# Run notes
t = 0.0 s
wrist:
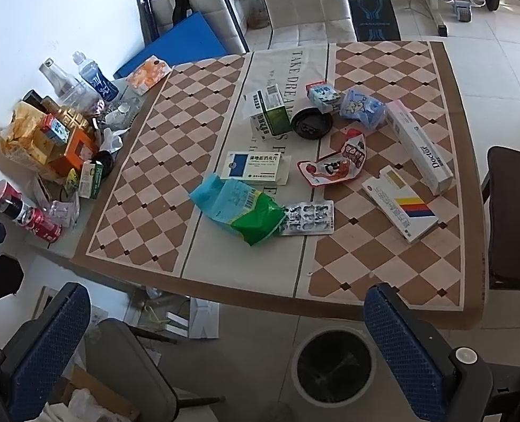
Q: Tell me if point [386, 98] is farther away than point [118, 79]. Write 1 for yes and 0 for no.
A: 0
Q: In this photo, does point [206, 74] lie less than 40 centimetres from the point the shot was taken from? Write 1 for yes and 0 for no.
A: 0
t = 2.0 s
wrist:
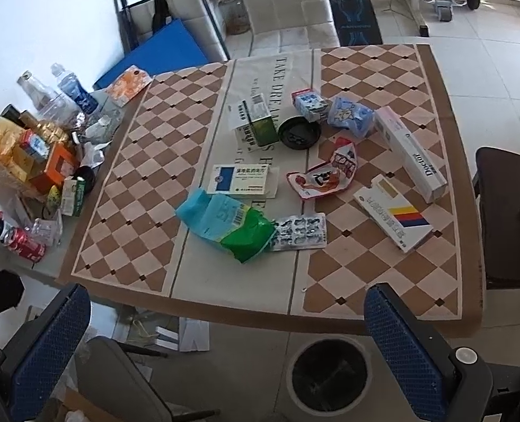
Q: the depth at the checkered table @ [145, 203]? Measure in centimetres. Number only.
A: 70.9
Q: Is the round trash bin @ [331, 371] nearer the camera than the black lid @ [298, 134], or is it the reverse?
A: black lid
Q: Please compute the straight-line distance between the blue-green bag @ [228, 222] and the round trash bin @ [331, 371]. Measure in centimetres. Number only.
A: 66.1
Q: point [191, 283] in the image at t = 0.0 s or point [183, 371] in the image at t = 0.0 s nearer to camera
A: point [191, 283] in the image at t = 0.0 s
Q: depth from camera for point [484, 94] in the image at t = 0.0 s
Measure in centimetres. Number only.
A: 142.2
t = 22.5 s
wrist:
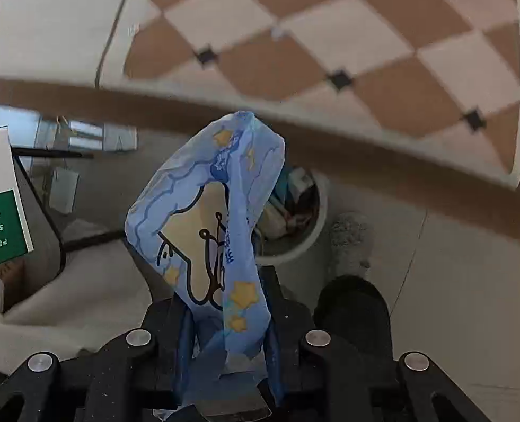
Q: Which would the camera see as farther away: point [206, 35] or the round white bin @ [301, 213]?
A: round white bin @ [301, 213]
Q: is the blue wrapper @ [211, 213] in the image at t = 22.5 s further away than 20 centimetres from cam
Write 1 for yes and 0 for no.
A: 0
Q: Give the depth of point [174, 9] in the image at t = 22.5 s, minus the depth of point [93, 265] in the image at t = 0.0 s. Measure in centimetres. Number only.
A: -50.7
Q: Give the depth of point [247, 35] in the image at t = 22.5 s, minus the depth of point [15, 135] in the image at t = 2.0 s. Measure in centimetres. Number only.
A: -47.2
